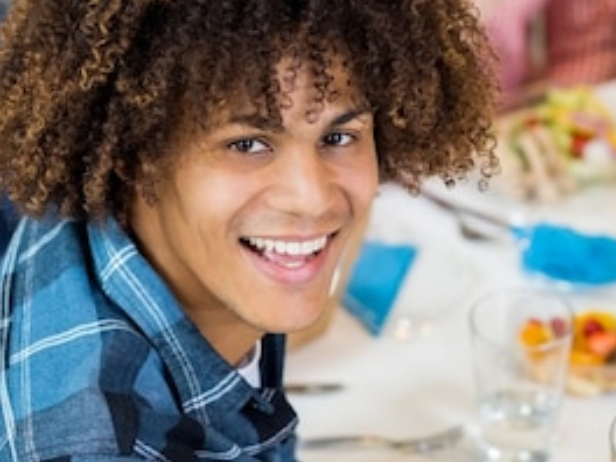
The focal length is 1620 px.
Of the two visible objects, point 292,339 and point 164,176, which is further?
point 292,339

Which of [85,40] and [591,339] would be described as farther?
[591,339]

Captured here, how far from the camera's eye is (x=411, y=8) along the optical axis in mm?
1230

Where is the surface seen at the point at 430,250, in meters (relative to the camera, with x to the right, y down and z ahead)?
(0.14, 0.02, 1.86)

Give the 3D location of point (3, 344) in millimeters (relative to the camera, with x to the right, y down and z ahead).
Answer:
(-227, 85, 1232)

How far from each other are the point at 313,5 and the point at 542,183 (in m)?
0.82

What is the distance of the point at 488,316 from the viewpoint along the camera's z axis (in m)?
1.64

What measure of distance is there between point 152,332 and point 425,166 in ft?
0.96

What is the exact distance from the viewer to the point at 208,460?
1282 mm

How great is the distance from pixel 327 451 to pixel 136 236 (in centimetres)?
39

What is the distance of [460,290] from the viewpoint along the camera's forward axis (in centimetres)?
179

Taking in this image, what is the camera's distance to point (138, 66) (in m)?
1.18

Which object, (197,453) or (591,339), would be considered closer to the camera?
(197,453)

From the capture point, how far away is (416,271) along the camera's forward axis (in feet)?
5.98

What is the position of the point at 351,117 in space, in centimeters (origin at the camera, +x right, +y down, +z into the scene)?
(3, -9, 123)

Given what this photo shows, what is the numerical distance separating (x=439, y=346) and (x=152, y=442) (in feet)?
1.93

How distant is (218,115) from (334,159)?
0.41ft

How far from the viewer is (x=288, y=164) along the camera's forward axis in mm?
1224

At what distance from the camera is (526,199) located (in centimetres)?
194

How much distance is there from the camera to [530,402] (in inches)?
62.6

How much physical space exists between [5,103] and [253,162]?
20 centimetres
